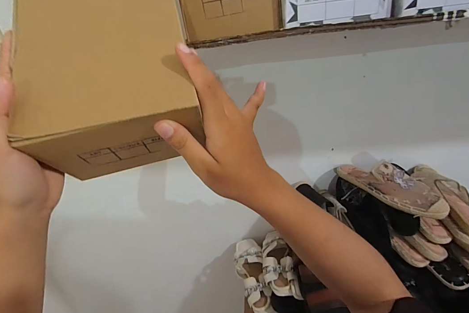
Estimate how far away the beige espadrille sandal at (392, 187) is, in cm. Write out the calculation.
Edge pixels: (350, 165), (443, 218)
True size ≈ 27.0 cm
Size in the image = √((443 - 350)² + (218 - 165)²) = 107 px
Focal length ≈ 270 px
Depth = focal length · true size / size in the image = 270 · 27.0 / 107 = 68.1 cm
